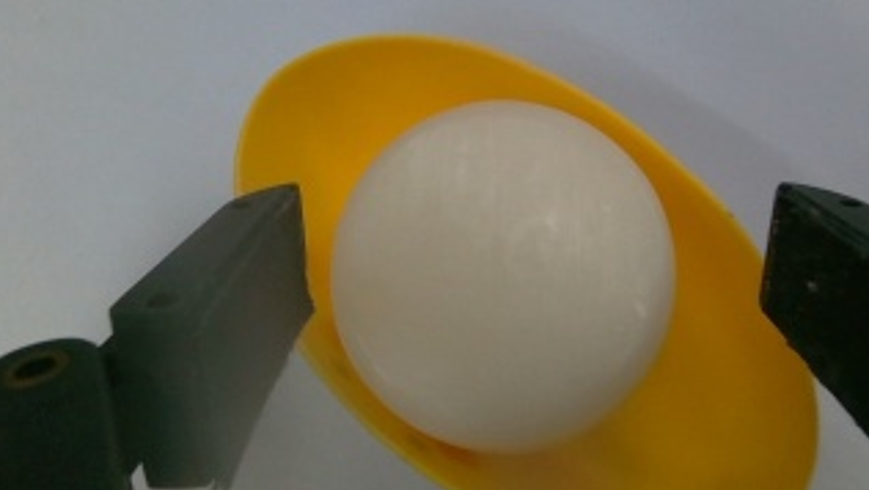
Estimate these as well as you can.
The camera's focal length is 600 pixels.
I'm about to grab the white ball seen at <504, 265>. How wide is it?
6.1 cm.

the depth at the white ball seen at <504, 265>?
10.6 cm.

